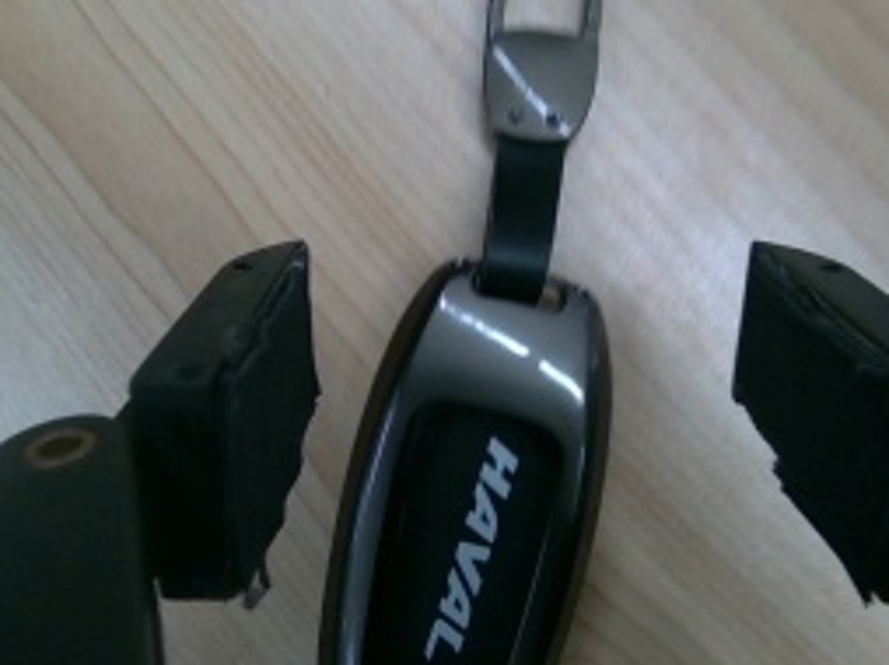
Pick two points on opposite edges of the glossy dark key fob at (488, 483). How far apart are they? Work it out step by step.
Physical size: about 3.9 cm
Edge pixels: (355, 457), (595, 505)
Size in pixels = sqrt((595 - 355)^2 + (505 - 457)^2) = 245 px
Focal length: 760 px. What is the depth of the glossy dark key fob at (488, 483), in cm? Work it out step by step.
Distance from the camera = focal length * physical size / size in pixels = 760 * 3.9 / 245 = 12.1 cm
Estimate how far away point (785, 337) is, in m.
0.08
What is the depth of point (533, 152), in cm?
13.6
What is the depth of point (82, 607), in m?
0.05
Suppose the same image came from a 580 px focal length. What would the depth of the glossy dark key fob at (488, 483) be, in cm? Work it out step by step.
Distance from the camera = focal length * physical size / size in pixels = 580 * 3.9 / 245 = 9.2 cm
